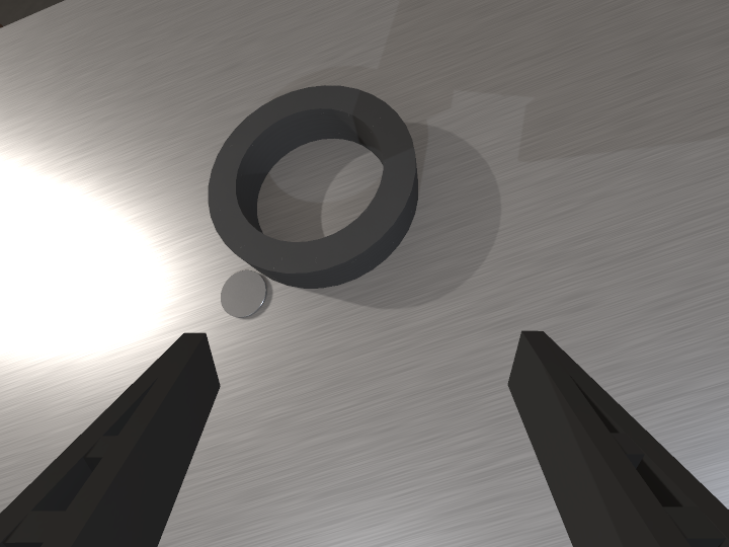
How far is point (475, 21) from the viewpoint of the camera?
0.747 feet

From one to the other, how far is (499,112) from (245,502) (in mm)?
228

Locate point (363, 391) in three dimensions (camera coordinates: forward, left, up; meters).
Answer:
(0.170, 0.000, -0.053)

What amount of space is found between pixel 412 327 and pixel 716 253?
0.13 m

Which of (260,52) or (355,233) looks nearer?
(355,233)

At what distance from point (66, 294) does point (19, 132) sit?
5.88 inches

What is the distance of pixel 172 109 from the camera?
0.25 metres

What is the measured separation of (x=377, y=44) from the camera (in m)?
0.24

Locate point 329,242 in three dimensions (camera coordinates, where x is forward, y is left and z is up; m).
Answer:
(0.171, 0.016, 0.014)

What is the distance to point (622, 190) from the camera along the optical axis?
178 millimetres

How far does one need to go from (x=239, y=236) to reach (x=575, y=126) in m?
0.18

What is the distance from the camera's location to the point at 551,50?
211 millimetres

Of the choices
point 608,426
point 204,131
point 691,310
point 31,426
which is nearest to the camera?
point 608,426

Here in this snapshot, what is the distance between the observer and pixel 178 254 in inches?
8.39

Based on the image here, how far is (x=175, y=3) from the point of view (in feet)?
0.95

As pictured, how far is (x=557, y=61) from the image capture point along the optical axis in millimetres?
208

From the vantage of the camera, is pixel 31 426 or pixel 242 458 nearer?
pixel 242 458
